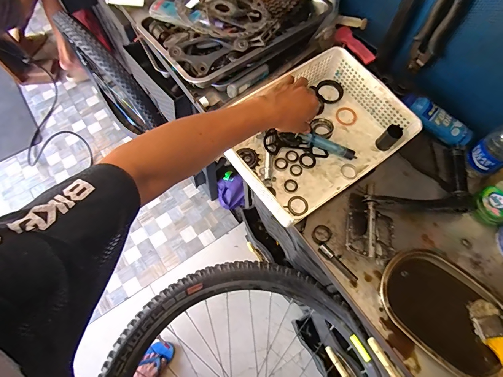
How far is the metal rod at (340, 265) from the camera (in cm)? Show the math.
Opposite edges: (319, 245), (356, 282)
Actual span: about 9.6 cm
Span in pixels = sqrt((356 - 319)^2 + (282 - 245)^2) = 52 px
Focal length: about 300 px
Depth = focal length * actual span / span in pixels = 300 * 9.6 / 52 = 55.4 cm
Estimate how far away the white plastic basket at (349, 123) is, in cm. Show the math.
Opposite edges: (249, 187), (381, 81)
Actual span: about 33.4 cm
Span in pixels = sqrt((381 - 249)^2 + (187 - 81)^2) = 169 px
Depth = focal length * actual span / span in pixels = 300 * 33.4 / 169 = 59.3 cm
